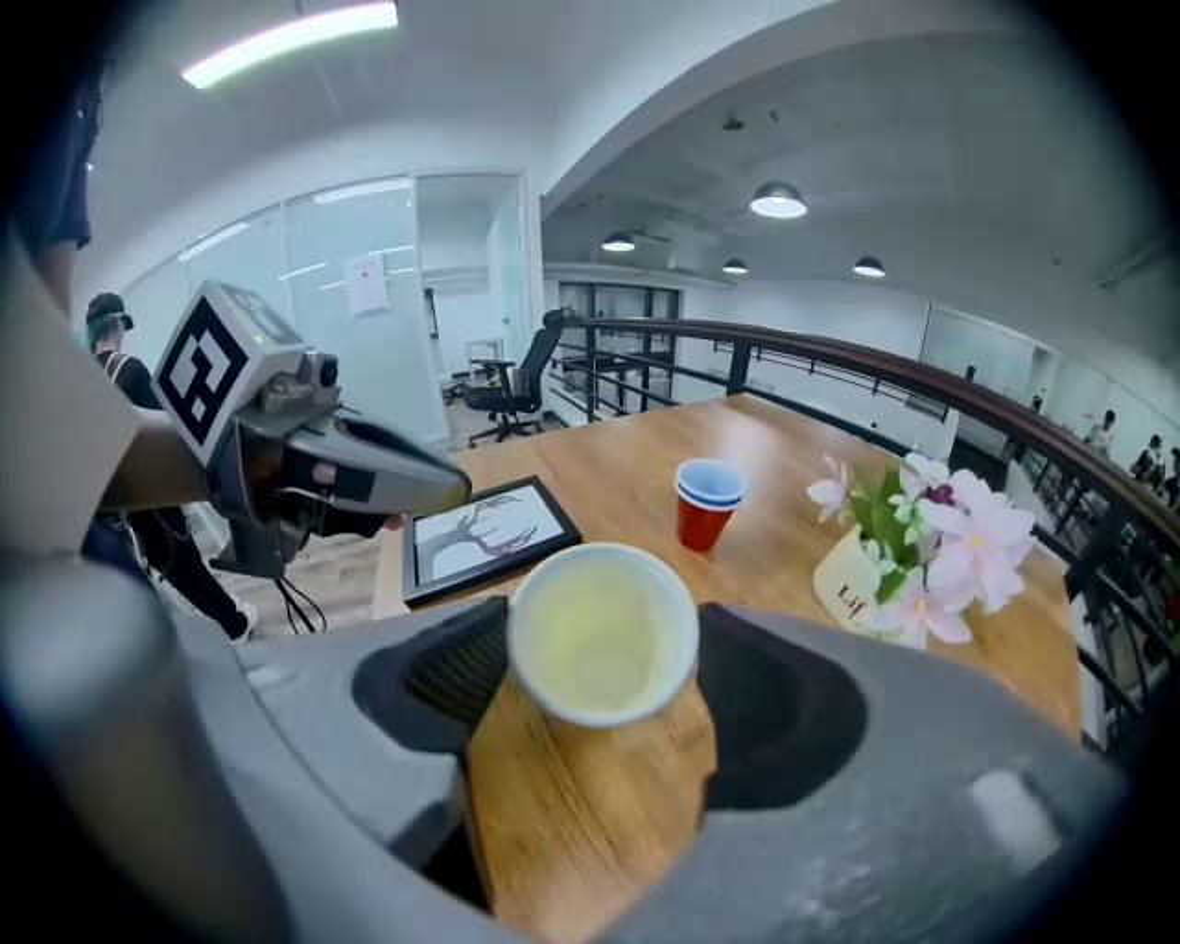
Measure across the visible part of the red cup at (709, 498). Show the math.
True size ≈ 11.0 cm
Opposite edges: (709, 458), (709, 552)
Size in the image = 552 − 458 = 94 px
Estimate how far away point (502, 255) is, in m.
2.654
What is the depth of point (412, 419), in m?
2.355
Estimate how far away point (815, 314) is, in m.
4.116
